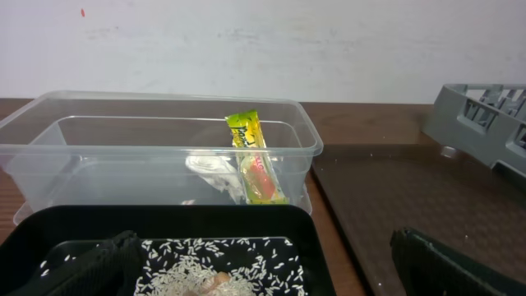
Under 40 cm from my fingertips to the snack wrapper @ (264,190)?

Yes.

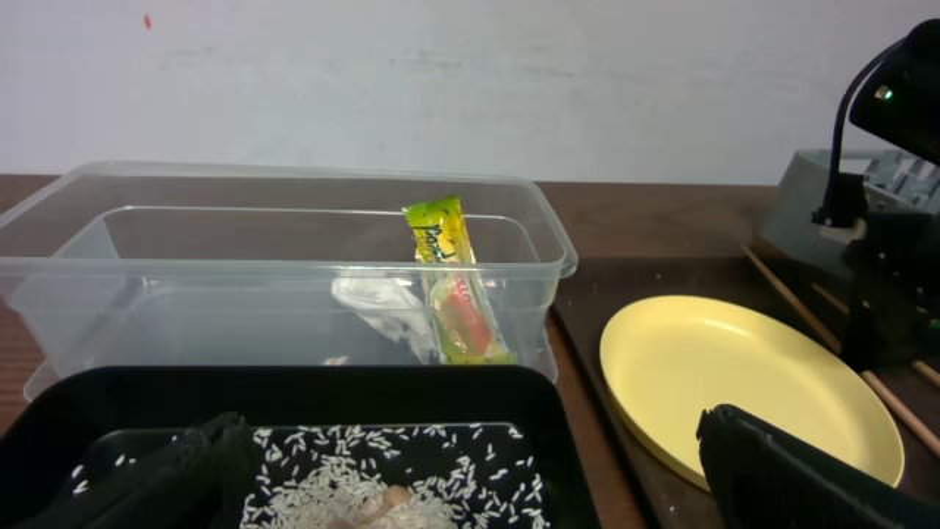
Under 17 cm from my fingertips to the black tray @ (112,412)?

No.

